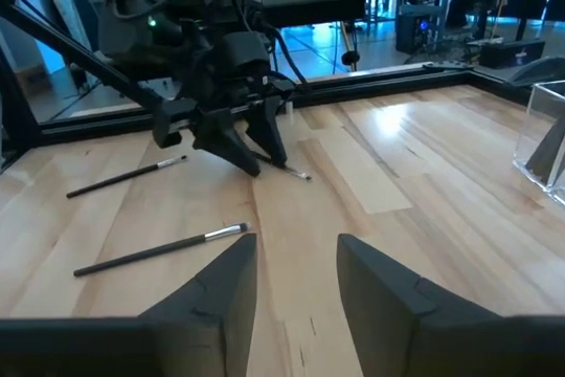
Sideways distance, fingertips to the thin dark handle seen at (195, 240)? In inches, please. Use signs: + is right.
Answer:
-2.8
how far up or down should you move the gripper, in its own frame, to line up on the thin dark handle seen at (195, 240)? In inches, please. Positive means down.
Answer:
3.3
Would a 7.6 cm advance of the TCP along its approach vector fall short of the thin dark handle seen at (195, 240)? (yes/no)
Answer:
yes
